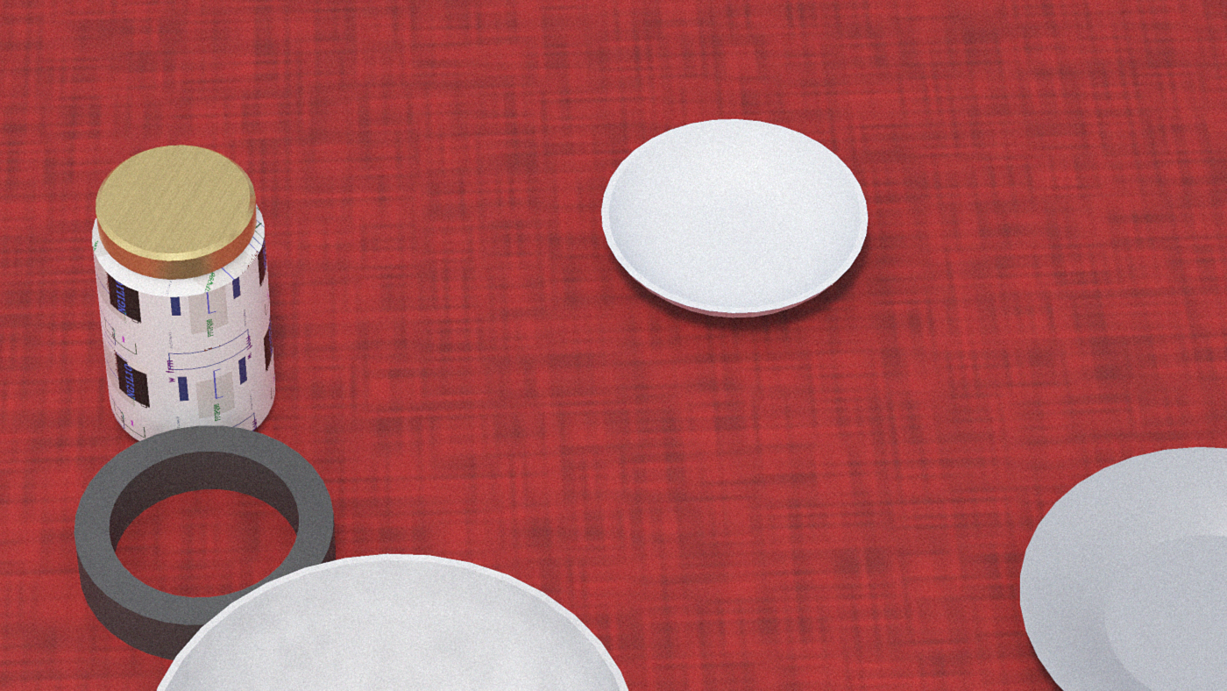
Operator: Does the gap between the lens and the jar located at (183,293) exceed 0.7m? Yes or no?
Robot: Yes
Operator: camera to the bowl located at (734,217) distance pls
Report lengths in m. A rough figure will do.
Robot: 2.0m
Operator: Tell me the distance from the camera to pixel (529,605). Report lengths in m. A rough figure will do.
Robot: 1.8m
Operator: What's the depth to pixel (427,574) (m)? A rough figure will do.
Robot: 1.8m
Operator: distance the jar located at (183,293) and the bowl located at (734,217)
Report lengths in m. A rough figure will do.
Robot: 0.3m
Operator: I'd like the distance from the camera to pixel (188,172). Report lengths in m. A rough figure will do.
Robot: 1.8m
